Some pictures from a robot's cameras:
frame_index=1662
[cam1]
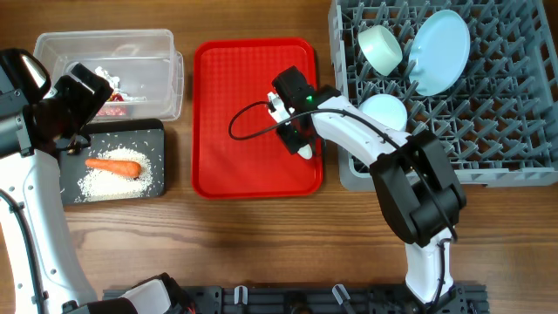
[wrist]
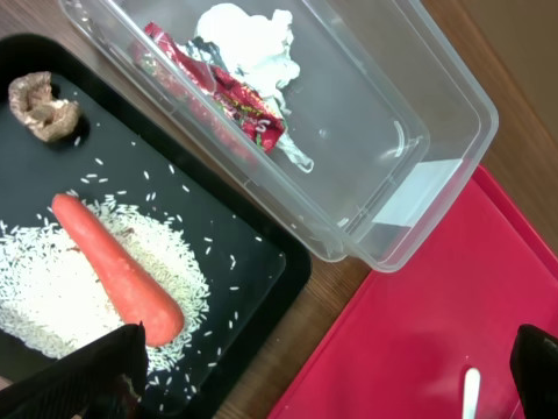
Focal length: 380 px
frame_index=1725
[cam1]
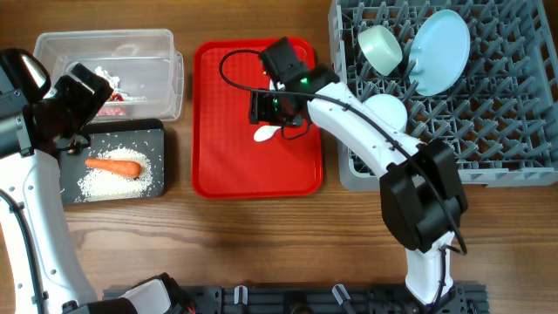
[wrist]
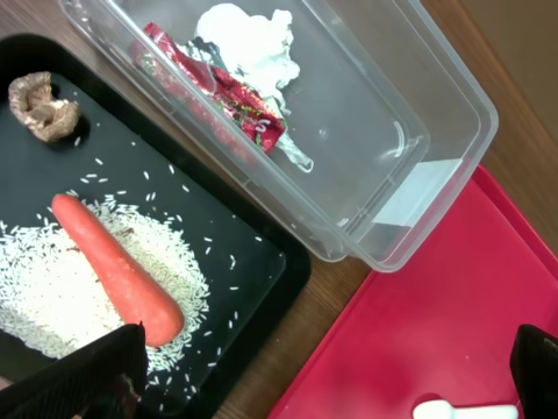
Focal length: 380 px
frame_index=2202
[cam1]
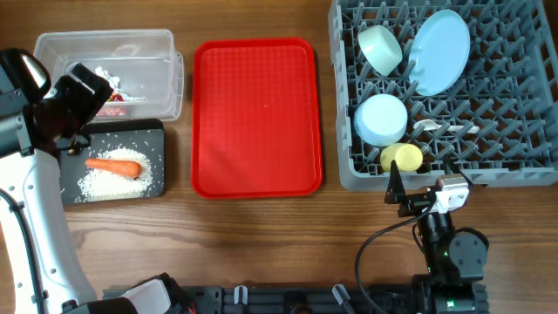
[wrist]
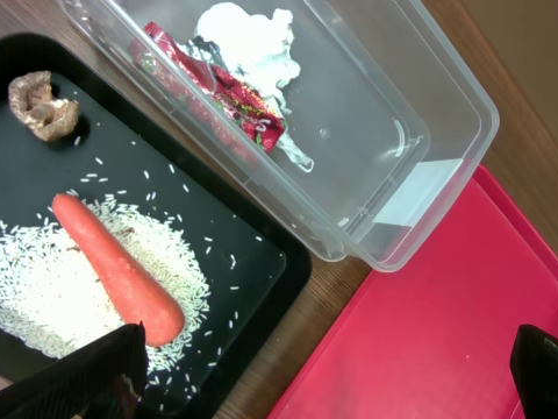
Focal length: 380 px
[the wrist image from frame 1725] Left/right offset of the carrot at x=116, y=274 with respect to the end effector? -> About 0.153 m to the left.
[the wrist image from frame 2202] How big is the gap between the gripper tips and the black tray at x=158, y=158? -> Around 0.267 m, I'd say.
